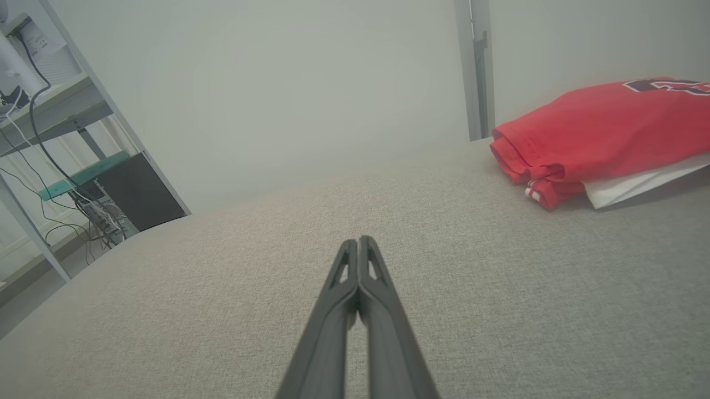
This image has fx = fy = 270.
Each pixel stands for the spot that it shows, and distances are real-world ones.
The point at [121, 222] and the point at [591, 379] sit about one hundred seventy-one centimetres from each other.
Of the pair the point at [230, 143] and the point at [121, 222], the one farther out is the point at [121, 222].
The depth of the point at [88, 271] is fifty-three centimetres.
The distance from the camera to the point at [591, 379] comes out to fifteen centimetres.
